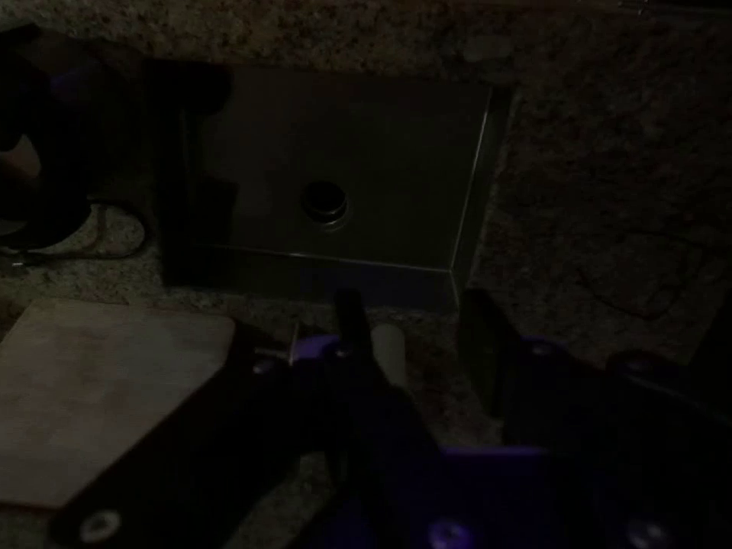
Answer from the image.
The real width of the round dark drain at (324, 196) is roughly 8.6 cm.
Going straight from the board at (96, 366) to the round dark drain at (324, 196) covers 49.2 cm.
